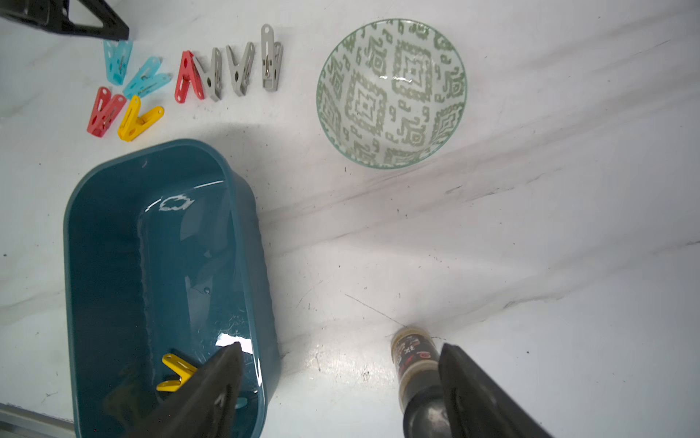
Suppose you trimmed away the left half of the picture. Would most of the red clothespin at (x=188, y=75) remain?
no
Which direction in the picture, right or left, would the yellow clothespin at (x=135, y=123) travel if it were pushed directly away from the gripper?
left
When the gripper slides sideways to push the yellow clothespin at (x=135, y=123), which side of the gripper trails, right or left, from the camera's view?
right
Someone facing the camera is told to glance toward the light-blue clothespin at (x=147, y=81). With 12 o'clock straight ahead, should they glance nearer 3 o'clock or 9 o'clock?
3 o'clock
